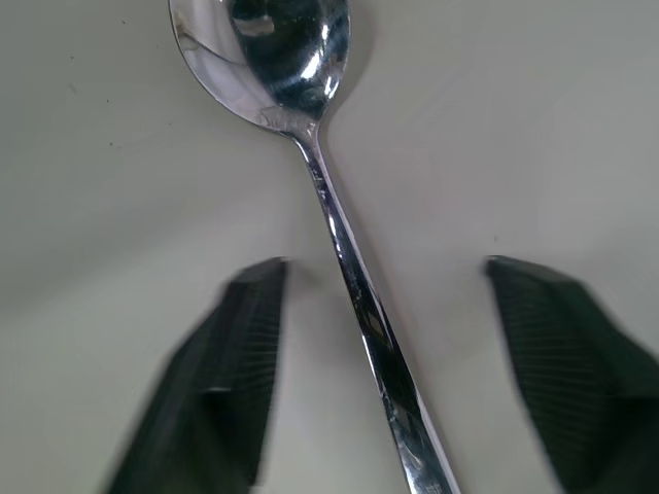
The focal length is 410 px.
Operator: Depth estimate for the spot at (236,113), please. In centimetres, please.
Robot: 10.0 cm
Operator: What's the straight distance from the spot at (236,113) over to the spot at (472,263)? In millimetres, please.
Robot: 70 mm
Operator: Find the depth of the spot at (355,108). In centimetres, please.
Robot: 10.9 cm
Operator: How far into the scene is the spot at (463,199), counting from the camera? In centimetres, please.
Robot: 10.6 cm
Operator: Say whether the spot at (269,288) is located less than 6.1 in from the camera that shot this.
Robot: yes
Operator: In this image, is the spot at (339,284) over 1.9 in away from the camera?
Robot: yes
